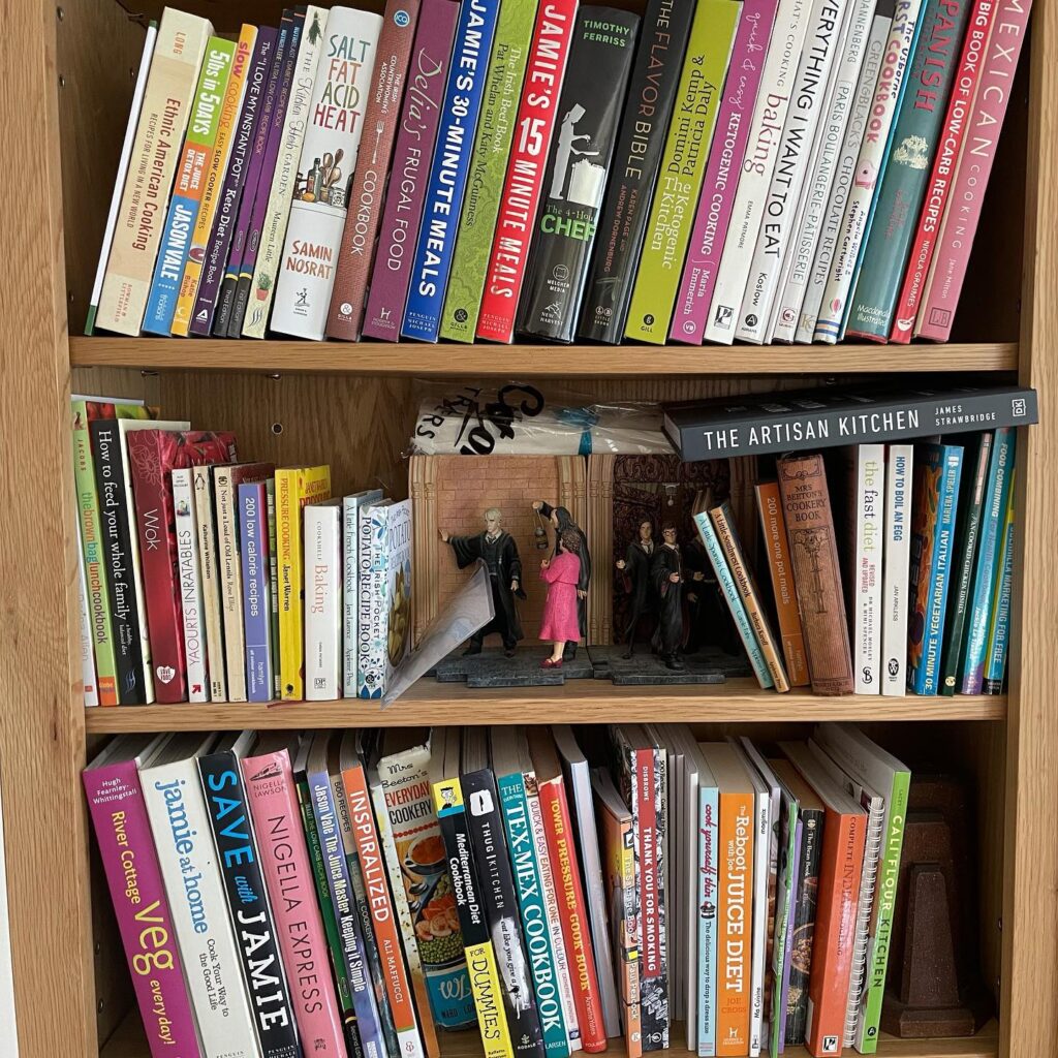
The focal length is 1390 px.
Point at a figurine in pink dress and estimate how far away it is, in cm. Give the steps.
Location: (561, 599)
Endpoints: (555, 667), (567, 532)
Size in pixels = √((567 − 555)² + (667 − 532)²) = 136 px
True size ≈ 11.0 cm
Depth = focal length × true size ÷ size in pixels = 1390 × 11.0 ÷ 136 = 112.4 cm
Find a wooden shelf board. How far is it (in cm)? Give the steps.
Location: (533, 361)
Endpoints: (70, 354), (1016, 361)
Size in pixels = √((1016 − 70)² + (361 − 354)²) = 946 px
True size ≈ 70.6 cm
Depth = focal length × true size ÷ size in pixels = 1390 × 70.6 ÷ 946 = 103.7 cm
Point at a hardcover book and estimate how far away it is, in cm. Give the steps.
Location: (325, 173)
Endpoints: (294, 335), (358, 10)
Size in pixels = √((358 − 294)² + (335 − 10)²) = 331 px
True size ≈ 24.6 cm
Depth = focal length × true size ÷ size in pixels = 1390 × 24.6 ÷ 331 = 103.3 cm
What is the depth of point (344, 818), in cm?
108.8
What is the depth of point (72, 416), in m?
1.037
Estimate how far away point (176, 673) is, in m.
1.063
